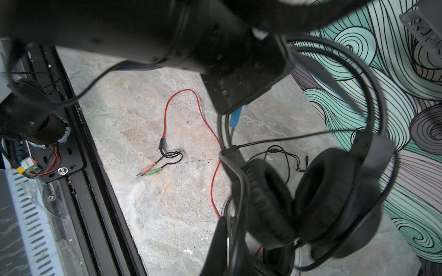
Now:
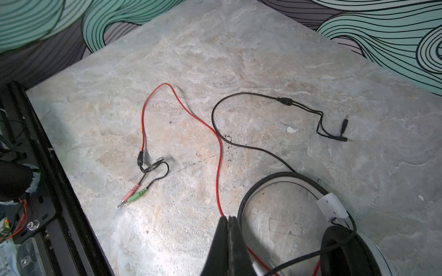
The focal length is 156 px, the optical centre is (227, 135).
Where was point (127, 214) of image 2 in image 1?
[143, 183]
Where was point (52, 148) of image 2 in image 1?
[79, 108]
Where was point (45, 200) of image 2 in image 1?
[74, 153]
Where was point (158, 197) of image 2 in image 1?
[168, 177]
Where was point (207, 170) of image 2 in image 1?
[207, 168]
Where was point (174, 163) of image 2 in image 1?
[185, 155]
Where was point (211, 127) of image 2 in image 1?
[217, 137]
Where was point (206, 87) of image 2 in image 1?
hidden
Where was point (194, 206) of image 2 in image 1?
[193, 191]
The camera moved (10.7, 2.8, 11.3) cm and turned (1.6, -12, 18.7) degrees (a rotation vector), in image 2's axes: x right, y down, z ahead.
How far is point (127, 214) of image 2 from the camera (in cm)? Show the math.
Same point in image 1: (143, 183)
Lens distortion: small, but non-square pixels can throw off triangulation
Estimated depth ~ 28.5 cm
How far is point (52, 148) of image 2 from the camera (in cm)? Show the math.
Same point in image 1: (79, 108)
Lens distortion: small
Corrected for the turn = (79, 108) rotated by (-1.6, 12, -18.7) degrees = (131, 153)
Disparity in x = 131 - 52 = 79 px
Pixels from centre = 131 - 227 = -96 px
Depth = (focal length * move right - pixels from centre * move ahead) / disparity = (156 * 10.7 - (-96) * 11.3) / 79 = (1669.2 - (-1084.8)) / 79 = 2754 / 79 = 34.9 cm
